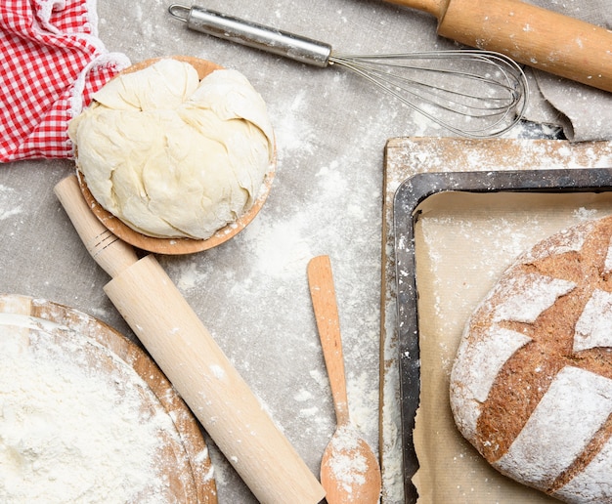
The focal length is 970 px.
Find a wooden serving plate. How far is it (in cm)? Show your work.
Position in the image: (179, 241)
Edge pixels: (163, 253), (208, 62)
Size in the image = √((208 - 163)² + (253 - 62)²) = 196 px
Physical size ≈ 14.3 cm
Distance = focal length × physical size / size in the image = 970 × 14.3 / 196 = 70.8 cm
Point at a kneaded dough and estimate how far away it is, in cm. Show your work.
Position in the image: (175, 148)
Edge pixels: (75, 147), (273, 150)
Size in the image = √((273 - 75)² + (150 - 147)²) = 198 px
Physical size ≈ 13.9 cm
Distance = focal length × physical size / size in the image = 970 × 13.9 / 198 = 68.1 cm
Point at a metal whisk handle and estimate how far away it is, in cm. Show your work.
Position in the image: (254, 35)
Edge pixels: (168, 10), (328, 57)
Size in the image = √((328 - 168)² + (57 - 10)²) = 167 px
Physical size ≈ 12.7 cm
Distance = focal length × physical size / size in the image = 970 × 12.7 / 167 = 73.8 cm
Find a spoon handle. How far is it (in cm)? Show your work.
Position in the image: (329, 332)
Edge pixels: (318, 256), (343, 424)
Size in the image = √((343 - 318)² + (424 - 256)²) = 170 px
Physical size ≈ 12.9 cm
Distance = focal length × physical size / size in the image = 970 × 12.9 / 170 = 73.6 cm
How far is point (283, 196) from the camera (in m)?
0.747
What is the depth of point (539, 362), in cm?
65.3
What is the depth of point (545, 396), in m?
0.649
